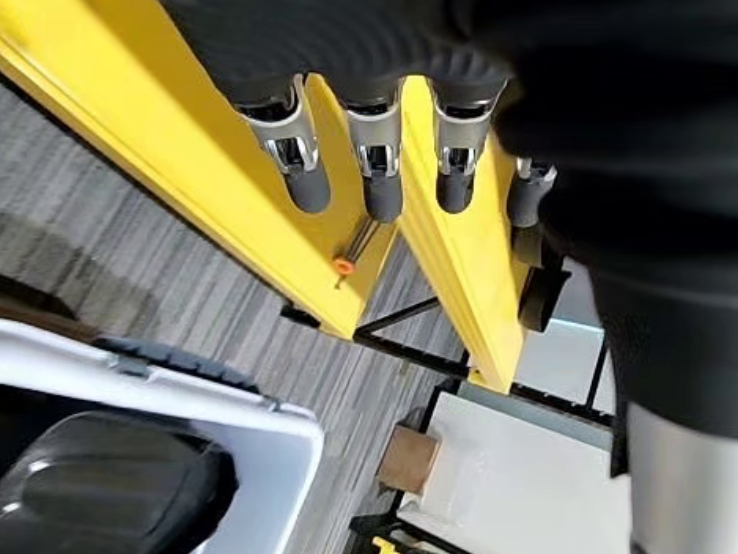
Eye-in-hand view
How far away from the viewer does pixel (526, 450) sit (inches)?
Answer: 71.4
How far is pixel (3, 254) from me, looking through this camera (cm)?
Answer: 63.6
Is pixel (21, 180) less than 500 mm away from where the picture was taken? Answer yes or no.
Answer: no
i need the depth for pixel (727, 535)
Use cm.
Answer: 6.2
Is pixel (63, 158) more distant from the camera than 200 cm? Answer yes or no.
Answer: no
